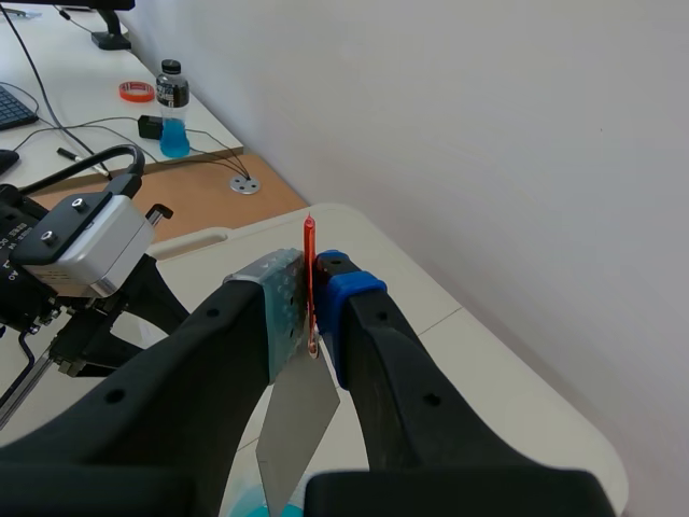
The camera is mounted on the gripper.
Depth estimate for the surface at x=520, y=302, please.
69.9 centimeters or so.
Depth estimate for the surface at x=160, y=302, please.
29.4 centimeters or so.
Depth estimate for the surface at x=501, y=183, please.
65.4 centimeters or so.
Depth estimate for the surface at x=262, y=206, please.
100.1 centimeters or so.
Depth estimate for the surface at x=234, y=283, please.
10.1 centimeters or so.
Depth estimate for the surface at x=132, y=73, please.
127.2 centimeters or so.
